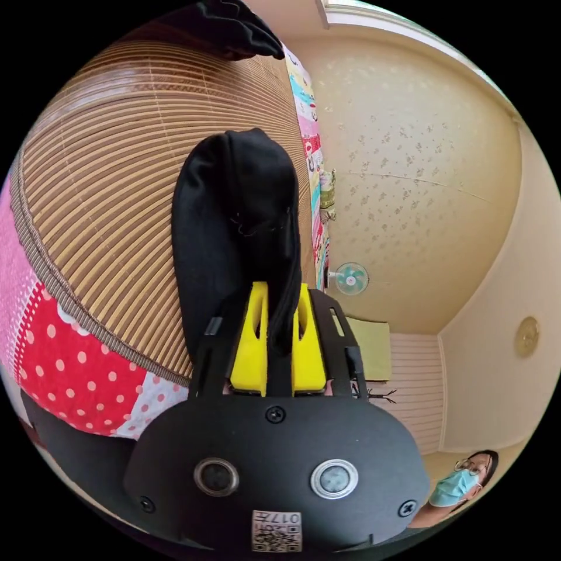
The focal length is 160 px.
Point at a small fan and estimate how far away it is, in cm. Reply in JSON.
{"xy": [350, 279], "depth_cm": 188.3}
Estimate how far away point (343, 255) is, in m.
2.045
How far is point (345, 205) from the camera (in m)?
1.577
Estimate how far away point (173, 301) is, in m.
0.184
